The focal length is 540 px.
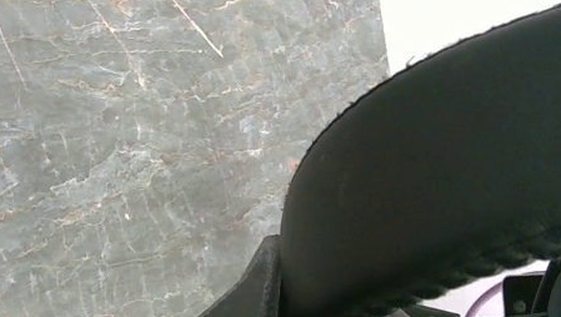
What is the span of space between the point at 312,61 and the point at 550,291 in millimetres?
487

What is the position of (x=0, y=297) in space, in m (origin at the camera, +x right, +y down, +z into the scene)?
(-0.166, 0.083, 0.326)

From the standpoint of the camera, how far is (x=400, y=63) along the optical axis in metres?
0.810

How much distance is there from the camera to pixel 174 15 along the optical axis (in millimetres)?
476

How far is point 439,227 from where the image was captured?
7.0 centimetres

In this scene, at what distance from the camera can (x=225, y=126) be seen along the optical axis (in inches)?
19.73

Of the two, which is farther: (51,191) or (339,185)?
(51,191)

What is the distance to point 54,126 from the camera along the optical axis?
374 millimetres

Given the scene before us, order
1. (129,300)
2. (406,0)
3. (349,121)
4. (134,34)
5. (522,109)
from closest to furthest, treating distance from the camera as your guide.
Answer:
(522,109), (349,121), (129,300), (134,34), (406,0)

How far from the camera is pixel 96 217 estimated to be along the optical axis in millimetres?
385

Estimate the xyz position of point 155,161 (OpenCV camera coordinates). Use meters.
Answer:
(-0.098, 0.003, 0.433)

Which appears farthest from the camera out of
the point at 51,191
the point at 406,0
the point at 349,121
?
the point at 406,0

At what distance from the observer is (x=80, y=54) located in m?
0.399

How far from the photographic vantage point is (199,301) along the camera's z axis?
440mm

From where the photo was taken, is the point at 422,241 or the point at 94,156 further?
the point at 94,156

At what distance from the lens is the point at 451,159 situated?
0.071 meters

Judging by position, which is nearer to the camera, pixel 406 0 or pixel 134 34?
pixel 134 34

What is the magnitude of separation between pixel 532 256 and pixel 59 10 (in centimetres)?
39.5

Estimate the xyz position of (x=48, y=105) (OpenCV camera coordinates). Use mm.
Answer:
(-155, -35, 373)

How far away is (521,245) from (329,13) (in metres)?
0.646

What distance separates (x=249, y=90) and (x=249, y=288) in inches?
17.34

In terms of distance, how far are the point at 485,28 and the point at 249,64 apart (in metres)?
0.379

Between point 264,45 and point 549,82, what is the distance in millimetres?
514
